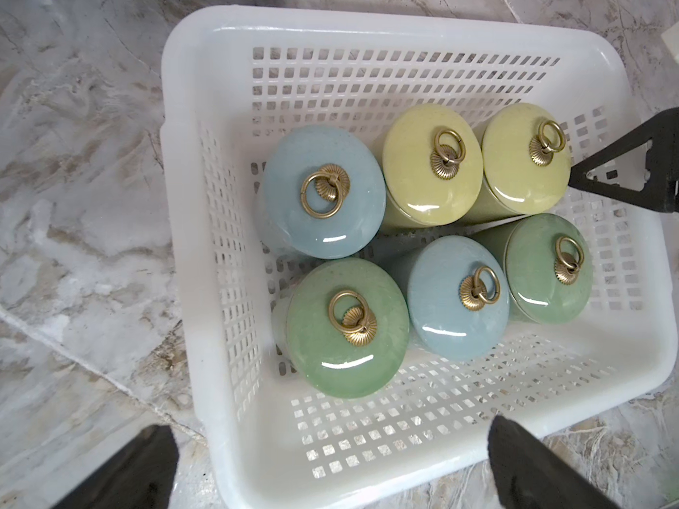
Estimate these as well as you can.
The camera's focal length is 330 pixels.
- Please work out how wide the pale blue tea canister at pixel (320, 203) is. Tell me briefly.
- About 7.6 centimeters.
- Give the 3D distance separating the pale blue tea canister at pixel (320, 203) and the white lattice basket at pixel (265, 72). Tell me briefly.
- Best guess: 9.1 centimeters.
